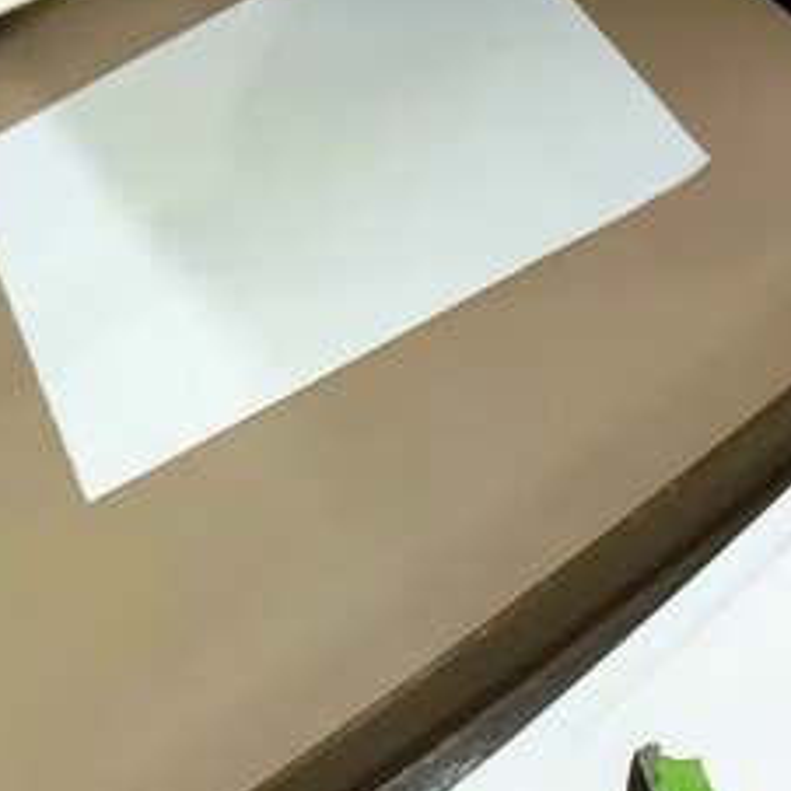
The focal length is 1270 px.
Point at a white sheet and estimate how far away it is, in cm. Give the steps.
Position in the image: (397, 124)
Edge pixels: (22, 330), (588, 24)
Span in pixels = sqrt((588 - 22)**2 + (330 - 24)**2) = 643 px
Physical span ~ 29.2 cm
Depth = focal length * physical span / span in pixels = 1270 * 29.2 / 643 = 57.7 cm
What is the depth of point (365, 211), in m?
0.537
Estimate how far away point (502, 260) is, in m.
0.509
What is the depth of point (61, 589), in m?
0.501
